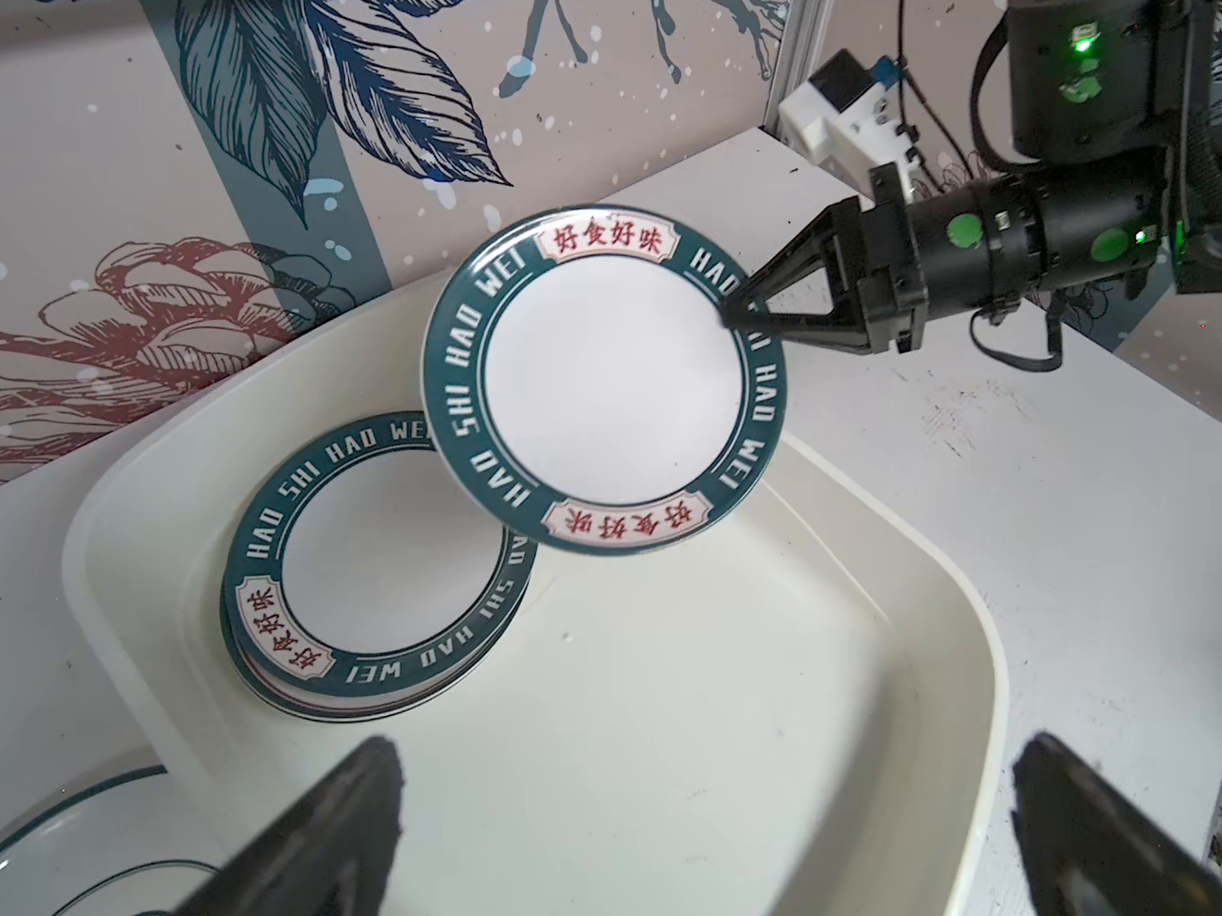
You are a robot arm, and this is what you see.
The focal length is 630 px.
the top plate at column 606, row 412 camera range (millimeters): 323
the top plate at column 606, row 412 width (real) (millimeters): 156
